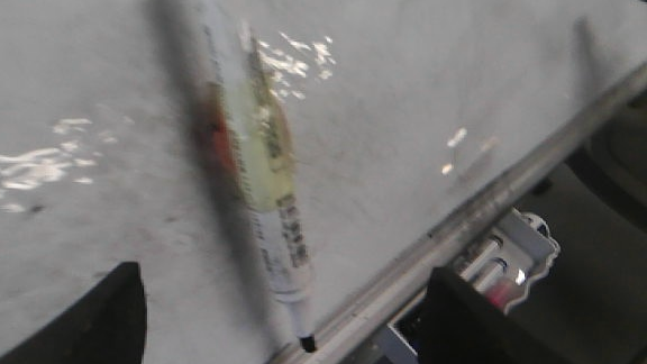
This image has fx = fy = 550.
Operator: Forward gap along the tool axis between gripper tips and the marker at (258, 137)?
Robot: 5.6 cm
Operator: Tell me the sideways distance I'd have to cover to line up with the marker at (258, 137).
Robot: left: 0.8 cm
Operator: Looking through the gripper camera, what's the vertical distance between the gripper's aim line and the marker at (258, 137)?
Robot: up: 1.7 cm
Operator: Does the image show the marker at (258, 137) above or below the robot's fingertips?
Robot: above
